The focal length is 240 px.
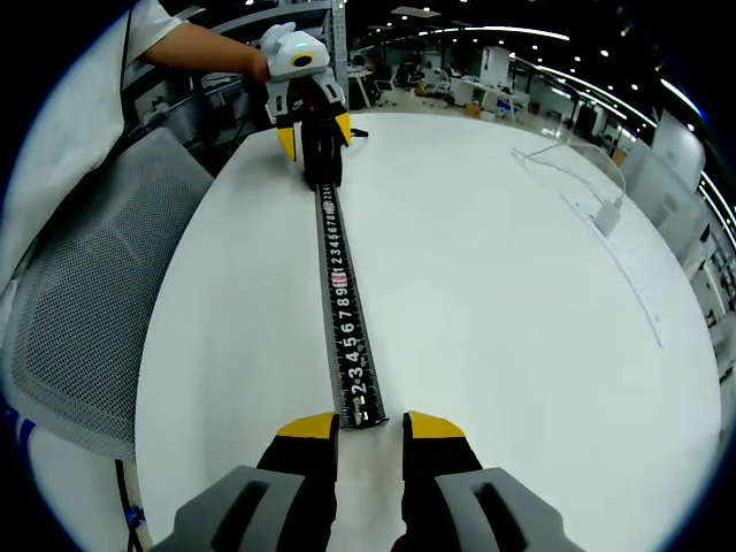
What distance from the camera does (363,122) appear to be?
425 millimetres

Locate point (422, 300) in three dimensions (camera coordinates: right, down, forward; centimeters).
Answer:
(3.8, 0.6, 17.6)

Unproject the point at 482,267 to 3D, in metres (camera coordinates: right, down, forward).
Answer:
(0.096, -0.022, 0.195)

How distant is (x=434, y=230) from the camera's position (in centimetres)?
21.8

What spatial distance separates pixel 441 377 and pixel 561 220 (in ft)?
0.92

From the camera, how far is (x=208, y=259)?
20.1 centimetres

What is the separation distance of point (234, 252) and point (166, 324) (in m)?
0.10

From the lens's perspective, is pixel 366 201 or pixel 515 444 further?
pixel 366 201

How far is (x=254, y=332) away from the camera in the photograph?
161 mm

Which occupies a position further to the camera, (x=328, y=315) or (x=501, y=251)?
(x=501, y=251)

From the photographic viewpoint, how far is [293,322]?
0.17 m

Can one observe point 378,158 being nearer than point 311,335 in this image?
No

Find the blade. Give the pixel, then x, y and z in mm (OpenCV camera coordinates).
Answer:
(343, 299), at (-19, 5, 169)

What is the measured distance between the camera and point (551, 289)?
18.3 centimetres

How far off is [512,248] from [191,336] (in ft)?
0.98

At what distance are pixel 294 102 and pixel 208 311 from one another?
30.3 cm

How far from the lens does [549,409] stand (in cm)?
12.5

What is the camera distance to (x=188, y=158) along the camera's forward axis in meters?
0.28
